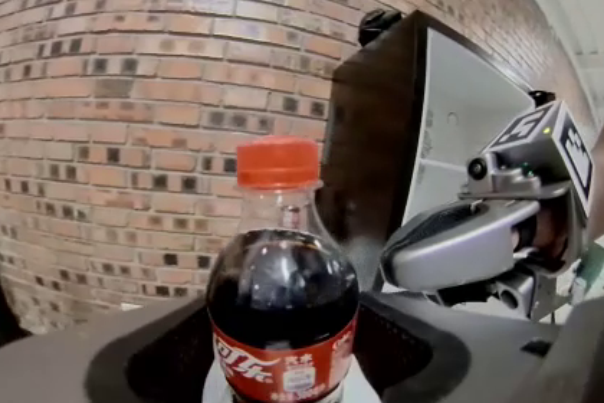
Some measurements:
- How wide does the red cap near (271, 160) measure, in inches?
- 0.8 inches
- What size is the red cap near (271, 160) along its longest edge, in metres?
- 0.033 metres
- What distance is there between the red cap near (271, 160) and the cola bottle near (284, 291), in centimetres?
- 5.0 centimetres
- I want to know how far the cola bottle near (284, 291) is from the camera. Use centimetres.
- 7.8 centimetres
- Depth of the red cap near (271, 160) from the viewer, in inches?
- 3.3 inches
